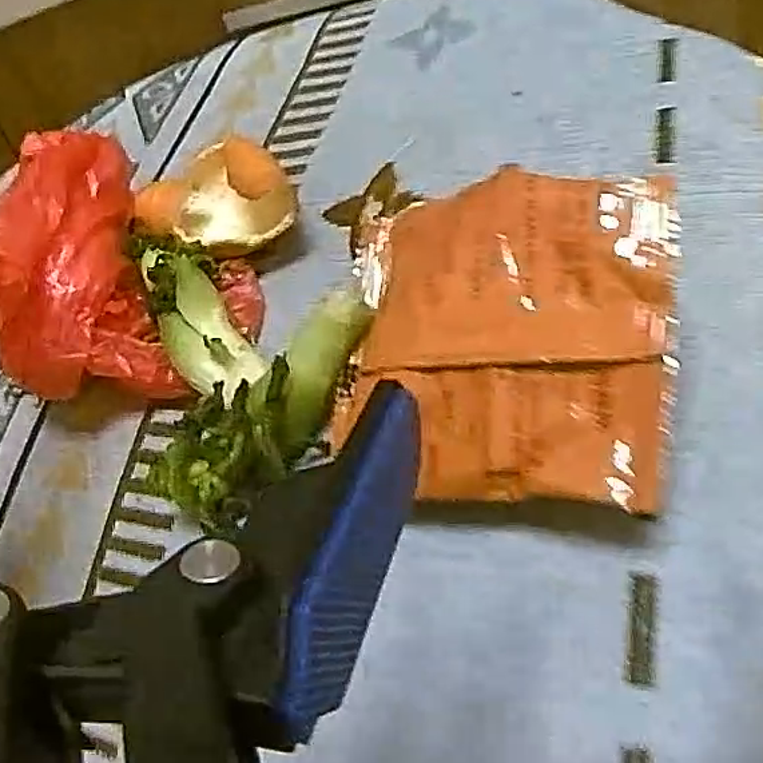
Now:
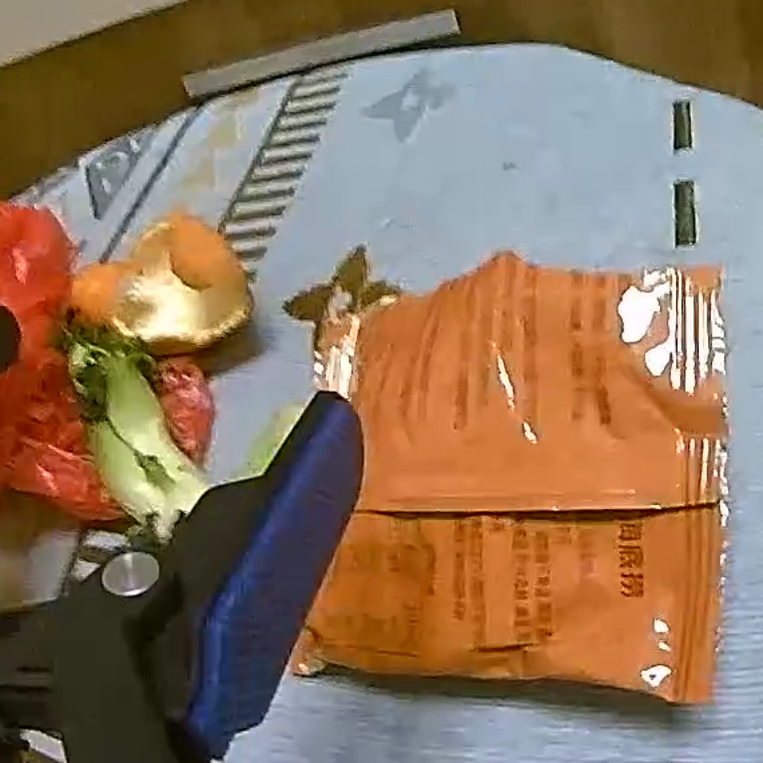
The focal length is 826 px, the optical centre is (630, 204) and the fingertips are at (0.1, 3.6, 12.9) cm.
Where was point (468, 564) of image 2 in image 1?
[477, 405]
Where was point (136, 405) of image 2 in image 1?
[201, 297]
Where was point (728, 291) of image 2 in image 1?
[692, 199]
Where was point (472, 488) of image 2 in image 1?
[482, 346]
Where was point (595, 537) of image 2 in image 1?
[574, 383]
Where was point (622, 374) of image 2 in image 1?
[598, 259]
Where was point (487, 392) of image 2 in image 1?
[495, 273]
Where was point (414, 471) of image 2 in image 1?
[436, 334]
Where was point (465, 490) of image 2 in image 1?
[477, 348]
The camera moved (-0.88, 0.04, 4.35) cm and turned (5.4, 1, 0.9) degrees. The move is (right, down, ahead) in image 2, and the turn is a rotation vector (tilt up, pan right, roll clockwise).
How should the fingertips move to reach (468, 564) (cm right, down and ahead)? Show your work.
In image 1: (477, 405)
Lens distortion: too large to triangulate
Depth ≈ 13.3 cm
Right of the camera ≈ -2.9 cm
Down from the camera ≈ 6.3 cm
Offset = (right, down, depth) - fingertips = (-2.9, 6.3, 13.3) - (0.1, 3.6, 12.9) = (-3.0, 2.7, 0.4) cm
Would closing now pinch that exact spot? no
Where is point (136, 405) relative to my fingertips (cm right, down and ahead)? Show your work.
In image 1: (201, 297)
Lens distortion: too large to triangulate
Depth ≈ 18.3 cm
Right of the camera ≈ -12.9 cm
Down from the camera ≈ 5.3 cm
Offset = (right, down, depth) - fingertips = (-12.9, 5.3, 18.3) - (0.1, 3.6, 12.9) = (-13.0, 1.7, 5.4) cm
Would closing now pinch that exact spot? no
